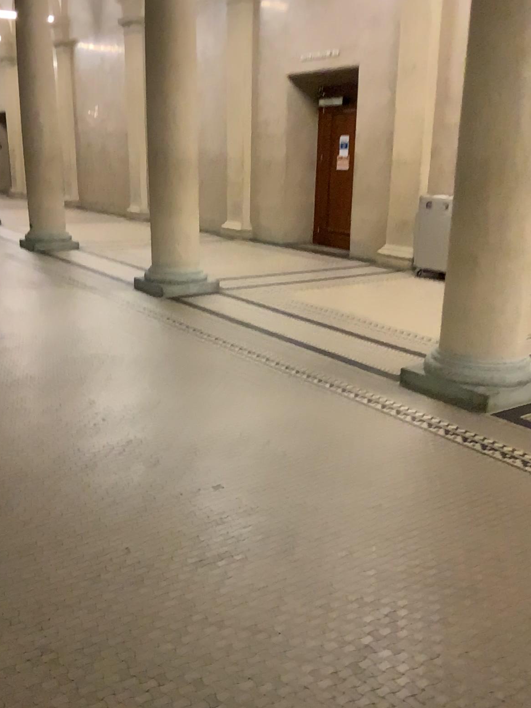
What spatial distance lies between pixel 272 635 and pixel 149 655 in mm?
390

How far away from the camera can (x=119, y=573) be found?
2.58 meters

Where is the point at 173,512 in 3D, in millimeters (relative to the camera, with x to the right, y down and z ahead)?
(-388, 671, 3036)

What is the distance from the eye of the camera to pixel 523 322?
457 centimetres

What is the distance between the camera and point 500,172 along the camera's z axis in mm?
4277

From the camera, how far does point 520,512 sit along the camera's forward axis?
10.2 feet

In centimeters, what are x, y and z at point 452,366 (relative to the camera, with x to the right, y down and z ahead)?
(116, 8, 451)

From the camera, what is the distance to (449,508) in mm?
3133

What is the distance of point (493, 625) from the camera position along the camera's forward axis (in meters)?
2.36

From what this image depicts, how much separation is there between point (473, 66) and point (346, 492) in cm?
257

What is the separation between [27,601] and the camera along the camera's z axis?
2409mm

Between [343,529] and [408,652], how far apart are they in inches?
29.8

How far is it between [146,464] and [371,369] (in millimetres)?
2055

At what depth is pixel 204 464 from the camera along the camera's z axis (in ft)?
11.5

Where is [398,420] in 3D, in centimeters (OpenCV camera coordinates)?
(76, 38, 415)

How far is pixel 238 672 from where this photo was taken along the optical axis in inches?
83.0
